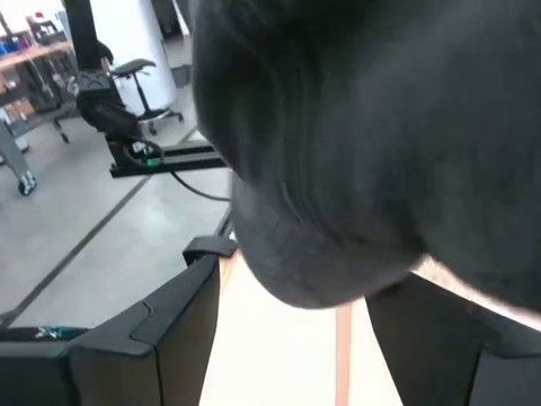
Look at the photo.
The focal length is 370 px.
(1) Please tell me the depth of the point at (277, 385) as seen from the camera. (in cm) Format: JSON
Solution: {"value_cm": 25.6}
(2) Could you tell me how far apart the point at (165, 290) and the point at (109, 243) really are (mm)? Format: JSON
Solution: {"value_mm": 2204}
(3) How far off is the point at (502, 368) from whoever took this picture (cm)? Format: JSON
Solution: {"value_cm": 5.5}
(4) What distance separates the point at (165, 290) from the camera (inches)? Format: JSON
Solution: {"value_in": 3.1}
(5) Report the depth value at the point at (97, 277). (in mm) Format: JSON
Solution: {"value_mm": 1811}
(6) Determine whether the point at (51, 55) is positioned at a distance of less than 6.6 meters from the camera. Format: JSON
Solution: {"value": true}
